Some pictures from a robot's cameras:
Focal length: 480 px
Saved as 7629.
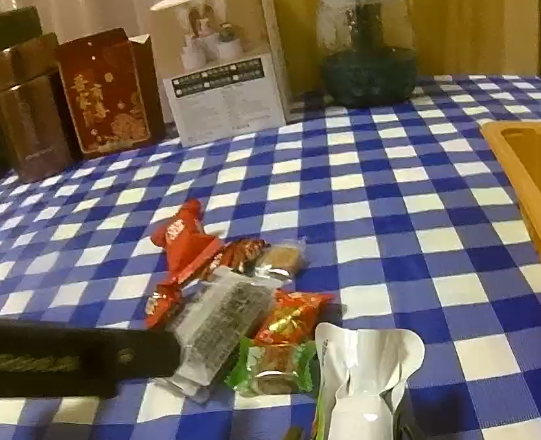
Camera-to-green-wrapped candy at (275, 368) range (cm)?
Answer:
21.4
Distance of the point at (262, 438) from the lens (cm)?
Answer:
19.6
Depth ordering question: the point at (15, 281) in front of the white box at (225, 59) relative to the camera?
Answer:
yes
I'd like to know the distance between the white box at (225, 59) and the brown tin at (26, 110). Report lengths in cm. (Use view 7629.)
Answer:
28.2
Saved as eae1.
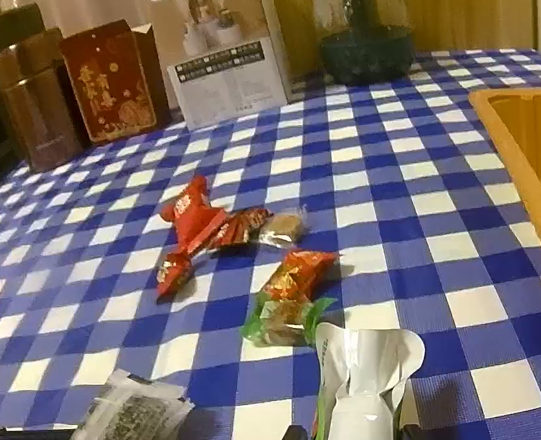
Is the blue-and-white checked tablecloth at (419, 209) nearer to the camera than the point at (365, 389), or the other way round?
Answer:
point at (365, 389)
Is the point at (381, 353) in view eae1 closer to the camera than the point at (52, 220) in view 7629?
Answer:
yes
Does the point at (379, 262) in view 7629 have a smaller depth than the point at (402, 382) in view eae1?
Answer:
no
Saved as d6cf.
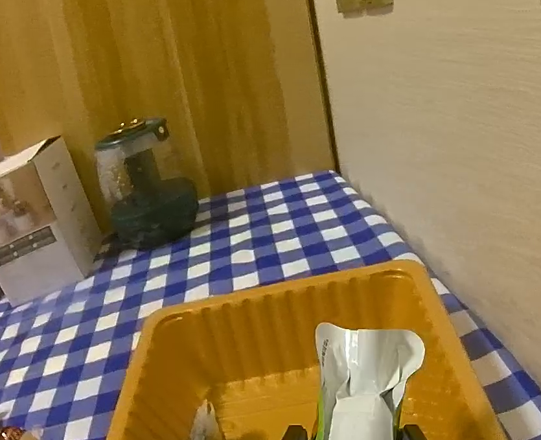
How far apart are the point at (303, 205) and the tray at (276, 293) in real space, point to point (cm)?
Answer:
32.0
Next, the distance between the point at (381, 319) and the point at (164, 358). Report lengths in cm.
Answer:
16.3
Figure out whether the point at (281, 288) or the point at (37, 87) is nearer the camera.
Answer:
point at (281, 288)
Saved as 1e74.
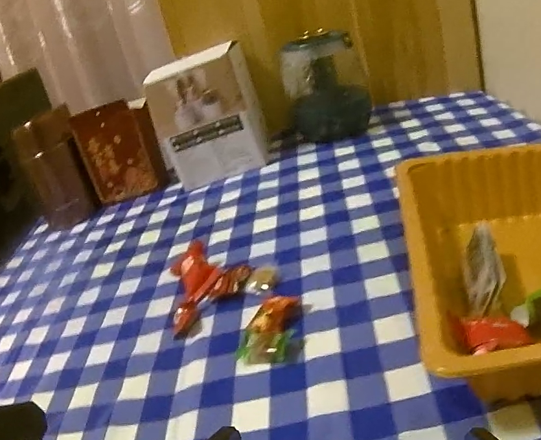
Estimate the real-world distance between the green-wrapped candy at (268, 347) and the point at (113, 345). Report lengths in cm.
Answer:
17.8
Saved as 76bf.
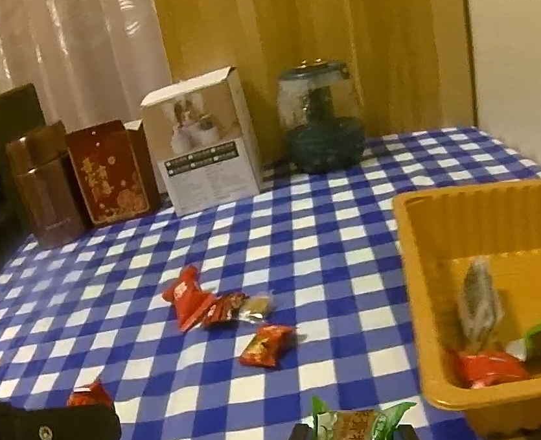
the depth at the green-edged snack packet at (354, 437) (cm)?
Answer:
12.6
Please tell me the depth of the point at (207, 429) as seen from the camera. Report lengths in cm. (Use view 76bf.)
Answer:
32.2
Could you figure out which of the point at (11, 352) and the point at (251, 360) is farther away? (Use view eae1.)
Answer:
point at (11, 352)
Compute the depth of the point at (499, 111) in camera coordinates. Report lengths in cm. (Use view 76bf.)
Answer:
71.7
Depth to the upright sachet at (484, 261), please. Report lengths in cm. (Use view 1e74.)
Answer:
31.0
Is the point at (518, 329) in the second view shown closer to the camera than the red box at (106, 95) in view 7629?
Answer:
yes
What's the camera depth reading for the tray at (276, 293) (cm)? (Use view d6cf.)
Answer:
35.2
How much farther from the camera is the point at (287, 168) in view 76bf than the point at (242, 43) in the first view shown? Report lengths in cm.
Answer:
26.6
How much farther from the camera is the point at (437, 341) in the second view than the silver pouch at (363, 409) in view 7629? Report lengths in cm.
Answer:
8.4
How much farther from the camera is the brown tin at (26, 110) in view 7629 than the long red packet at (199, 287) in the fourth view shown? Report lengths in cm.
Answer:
12.7
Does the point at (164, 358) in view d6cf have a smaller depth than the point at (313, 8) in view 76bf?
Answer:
yes
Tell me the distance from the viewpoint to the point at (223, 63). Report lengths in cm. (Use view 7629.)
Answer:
54.5
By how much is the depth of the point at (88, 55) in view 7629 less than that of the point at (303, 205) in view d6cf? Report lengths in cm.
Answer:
8.8
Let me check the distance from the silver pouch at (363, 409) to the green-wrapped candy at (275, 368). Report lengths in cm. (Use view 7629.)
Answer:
8.9
